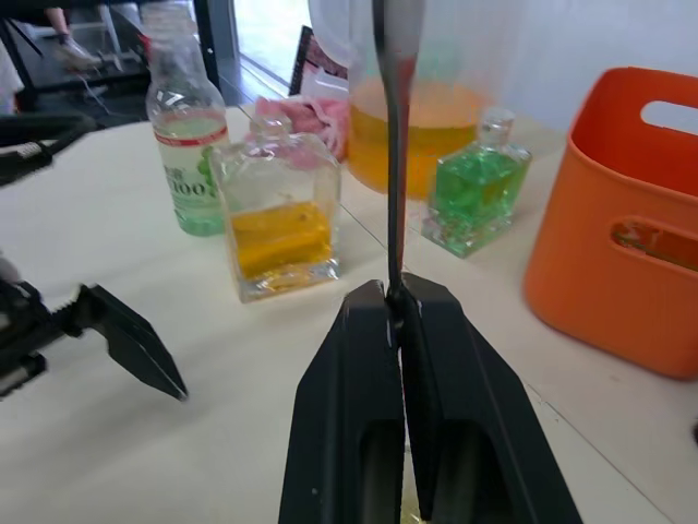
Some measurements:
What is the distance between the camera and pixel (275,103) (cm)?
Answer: approximately 58.6cm
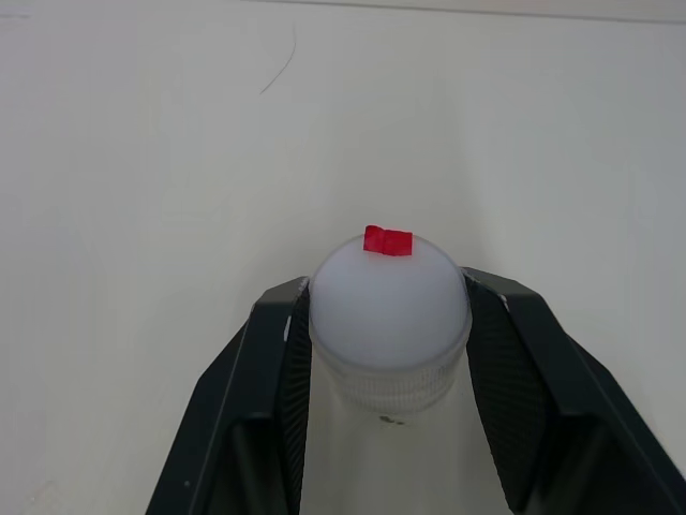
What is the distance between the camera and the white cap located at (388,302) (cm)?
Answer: approximately 8.3cm
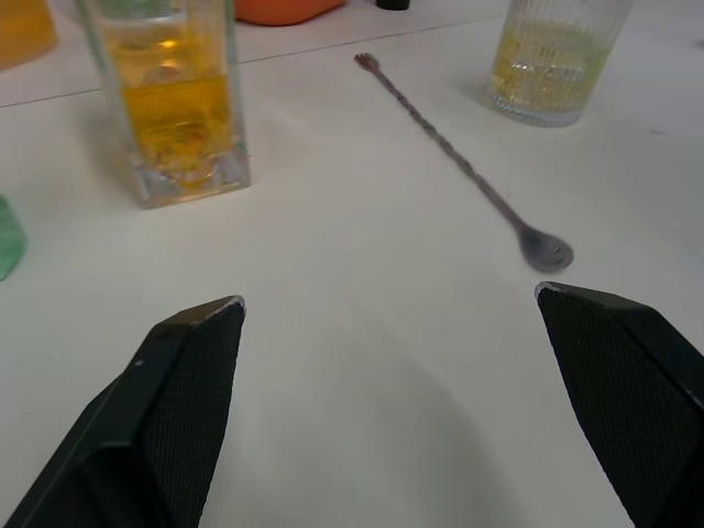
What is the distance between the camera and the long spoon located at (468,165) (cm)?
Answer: approximately 25.5cm
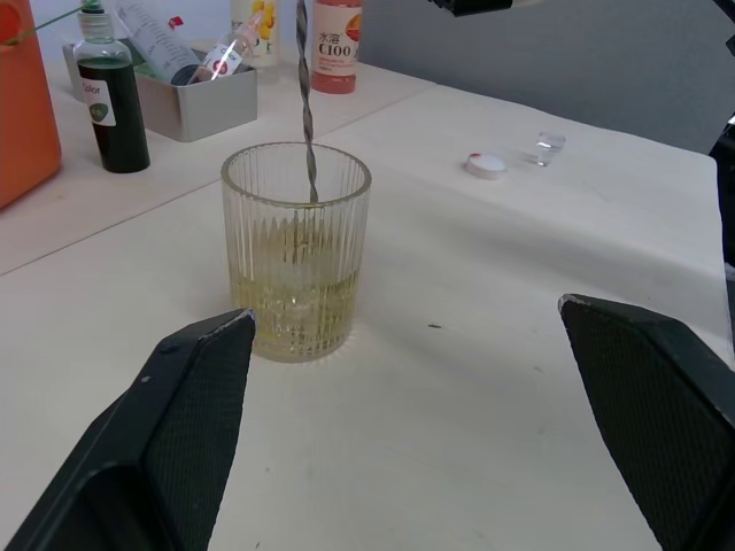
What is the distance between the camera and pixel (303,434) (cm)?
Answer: approximately 20.9cm
